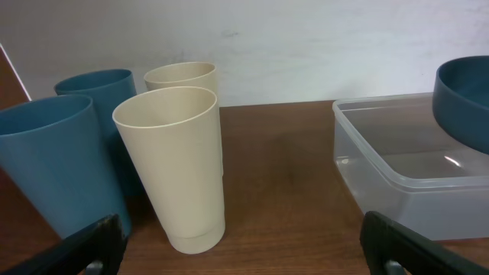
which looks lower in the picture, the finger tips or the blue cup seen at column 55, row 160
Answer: The finger tips
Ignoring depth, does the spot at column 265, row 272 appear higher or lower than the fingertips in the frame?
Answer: Lower
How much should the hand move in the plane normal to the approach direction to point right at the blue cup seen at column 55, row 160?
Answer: 16.2 centimeters left, 3.8 centimeters down
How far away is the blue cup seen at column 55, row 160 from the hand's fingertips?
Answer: 19.9 centimeters
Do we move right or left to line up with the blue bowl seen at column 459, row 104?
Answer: Right
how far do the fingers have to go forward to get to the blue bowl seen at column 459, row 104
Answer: 15.3 centimeters
